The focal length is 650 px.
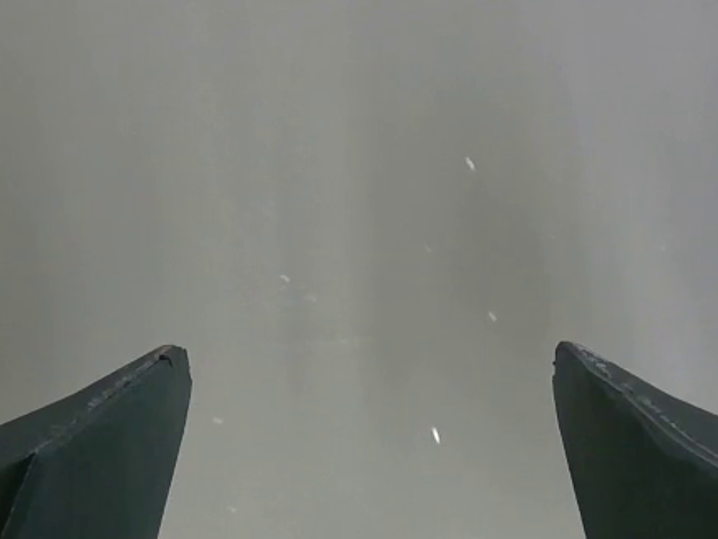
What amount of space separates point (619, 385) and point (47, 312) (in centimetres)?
32.3

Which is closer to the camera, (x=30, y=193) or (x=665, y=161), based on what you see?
(x=30, y=193)

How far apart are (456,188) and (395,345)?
0.12 meters

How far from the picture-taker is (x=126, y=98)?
38.0cm

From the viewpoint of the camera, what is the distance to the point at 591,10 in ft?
1.68

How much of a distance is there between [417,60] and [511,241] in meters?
0.14

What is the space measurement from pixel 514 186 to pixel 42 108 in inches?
12.23

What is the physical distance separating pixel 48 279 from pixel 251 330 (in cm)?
11.6

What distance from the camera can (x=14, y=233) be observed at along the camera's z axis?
0.35m

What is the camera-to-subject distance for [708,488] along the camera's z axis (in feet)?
0.26

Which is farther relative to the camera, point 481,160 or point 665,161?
point 665,161

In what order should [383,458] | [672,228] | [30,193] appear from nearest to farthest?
[30,193]
[383,458]
[672,228]

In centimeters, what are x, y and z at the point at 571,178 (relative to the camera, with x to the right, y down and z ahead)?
(16.0, -6.9, 48.8)

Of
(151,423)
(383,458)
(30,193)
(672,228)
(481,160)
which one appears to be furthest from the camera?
(672,228)

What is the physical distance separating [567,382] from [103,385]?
0.307 feet

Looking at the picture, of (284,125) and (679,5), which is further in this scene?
(679,5)

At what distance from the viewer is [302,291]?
1.329ft

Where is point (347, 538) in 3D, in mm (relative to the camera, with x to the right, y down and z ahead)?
(-7, 166, 398)

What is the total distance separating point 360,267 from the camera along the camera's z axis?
420mm

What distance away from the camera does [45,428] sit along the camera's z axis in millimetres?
94

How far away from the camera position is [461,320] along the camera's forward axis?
0.44 m

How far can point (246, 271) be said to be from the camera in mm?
394

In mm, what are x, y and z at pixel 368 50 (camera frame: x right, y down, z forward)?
(7, -148, 439)
